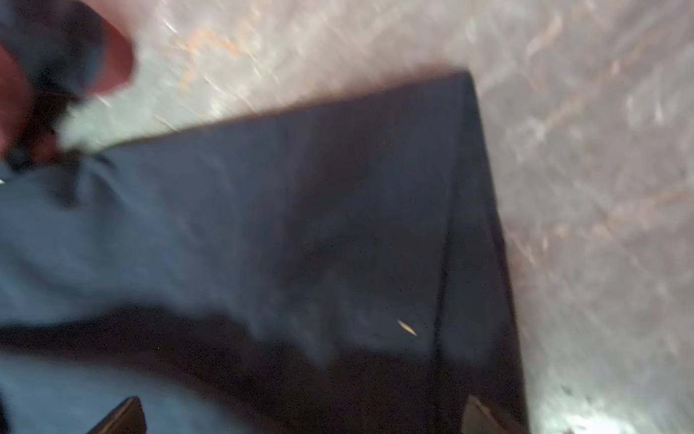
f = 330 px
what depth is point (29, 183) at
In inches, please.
5.9 inches
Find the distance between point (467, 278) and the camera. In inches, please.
5.0 inches
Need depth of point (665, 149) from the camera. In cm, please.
11.8 centimeters
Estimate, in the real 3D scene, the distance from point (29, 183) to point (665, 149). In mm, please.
259 millimeters
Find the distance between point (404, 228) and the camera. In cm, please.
13.3 centimeters
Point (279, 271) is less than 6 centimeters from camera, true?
No
